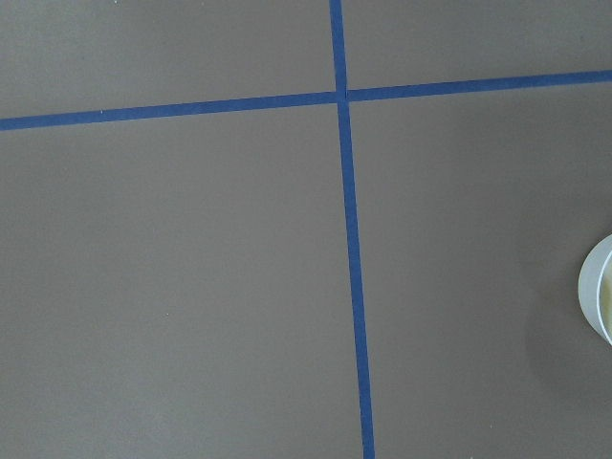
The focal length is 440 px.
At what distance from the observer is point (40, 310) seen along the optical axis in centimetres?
37.3

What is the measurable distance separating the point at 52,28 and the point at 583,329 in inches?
20.01

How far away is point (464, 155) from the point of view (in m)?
0.367

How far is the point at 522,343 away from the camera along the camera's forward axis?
371mm

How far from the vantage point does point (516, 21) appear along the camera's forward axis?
364 mm

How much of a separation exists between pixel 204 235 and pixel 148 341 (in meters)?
0.101

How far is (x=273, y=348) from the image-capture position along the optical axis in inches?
14.69

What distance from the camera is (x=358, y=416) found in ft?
1.227

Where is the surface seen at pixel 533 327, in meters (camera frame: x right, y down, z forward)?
(0.189, 0.080, 0.371)

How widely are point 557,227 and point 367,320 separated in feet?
0.575

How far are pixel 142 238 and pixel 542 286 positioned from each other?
0.335 m

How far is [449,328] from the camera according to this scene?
0.372 m

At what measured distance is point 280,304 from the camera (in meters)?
0.372

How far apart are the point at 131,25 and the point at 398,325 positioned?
13.10 inches

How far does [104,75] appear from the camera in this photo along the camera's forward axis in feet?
1.205

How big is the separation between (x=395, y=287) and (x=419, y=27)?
21.5 centimetres

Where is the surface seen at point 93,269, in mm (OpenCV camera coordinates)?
(-178, 31, 372)

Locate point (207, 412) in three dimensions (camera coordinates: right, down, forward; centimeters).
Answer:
(-8.4, 15.2, 37.5)
